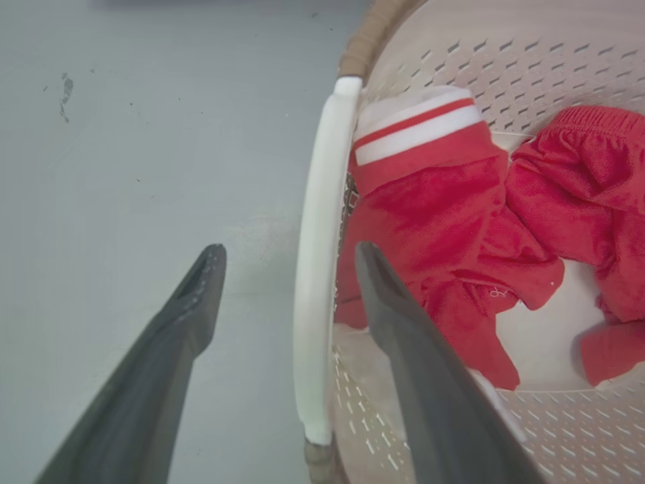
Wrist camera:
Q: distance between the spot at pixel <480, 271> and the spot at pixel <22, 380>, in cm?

~36.6 cm

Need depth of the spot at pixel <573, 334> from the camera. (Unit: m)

~0.274 m

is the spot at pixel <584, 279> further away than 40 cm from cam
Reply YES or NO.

NO

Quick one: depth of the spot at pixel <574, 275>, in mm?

~270 mm

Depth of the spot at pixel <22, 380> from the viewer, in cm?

~24.2 cm

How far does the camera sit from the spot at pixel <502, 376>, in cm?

~24.8 cm

